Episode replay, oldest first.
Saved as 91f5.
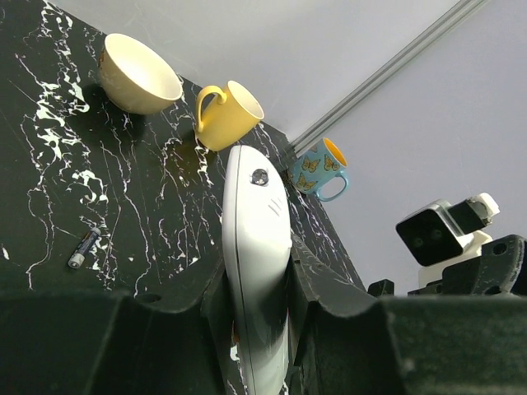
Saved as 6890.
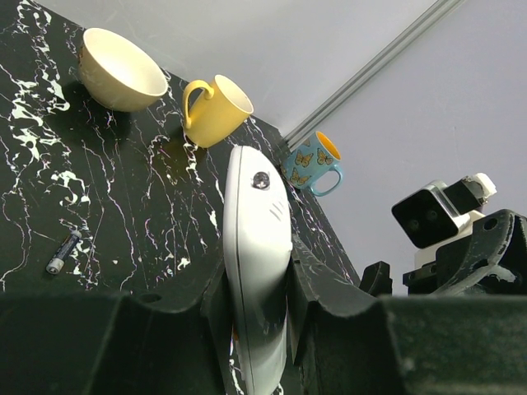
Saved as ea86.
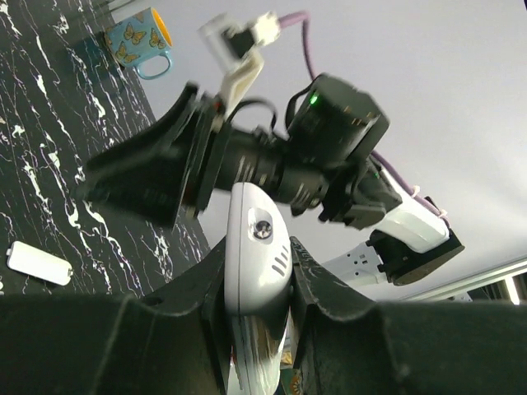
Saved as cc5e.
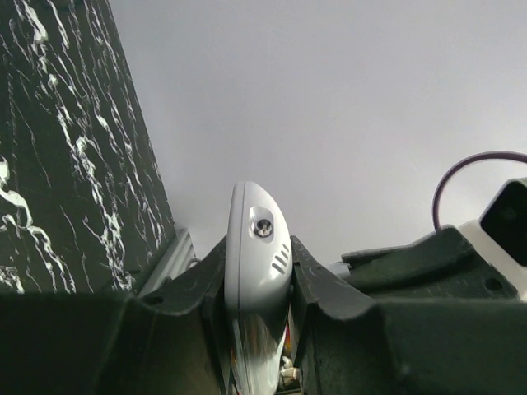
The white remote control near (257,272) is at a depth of eight centimetres.
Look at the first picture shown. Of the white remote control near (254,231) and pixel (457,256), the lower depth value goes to the white remote control near (254,231).
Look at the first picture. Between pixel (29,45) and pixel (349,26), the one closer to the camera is pixel (29,45).
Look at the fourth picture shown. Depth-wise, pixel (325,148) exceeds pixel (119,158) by twenty-four centimetres.
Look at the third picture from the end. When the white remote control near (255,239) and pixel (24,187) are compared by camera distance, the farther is pixel (24,187).
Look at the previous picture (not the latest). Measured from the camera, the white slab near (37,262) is thirty centimetres away.
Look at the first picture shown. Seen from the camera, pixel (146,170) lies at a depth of forty-one centimetres.
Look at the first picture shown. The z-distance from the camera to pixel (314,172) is seventy-one centimetres.
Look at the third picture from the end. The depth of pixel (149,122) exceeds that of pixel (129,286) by eighteen centimetres.
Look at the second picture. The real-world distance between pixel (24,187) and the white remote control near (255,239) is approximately thirty centimetres.
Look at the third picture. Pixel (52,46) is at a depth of forty-six centimetres.
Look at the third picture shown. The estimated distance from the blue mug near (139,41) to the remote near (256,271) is seventy-two centimetres.
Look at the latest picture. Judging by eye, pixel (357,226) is eighty-one centimetres from the camera.
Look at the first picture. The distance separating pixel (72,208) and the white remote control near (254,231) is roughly twenty-eight centimetres.
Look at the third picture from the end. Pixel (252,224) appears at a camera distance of nine centimetres.
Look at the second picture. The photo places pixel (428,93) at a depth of seventy-four centimetres.
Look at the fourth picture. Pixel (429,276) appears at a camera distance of nineteen centimetres.
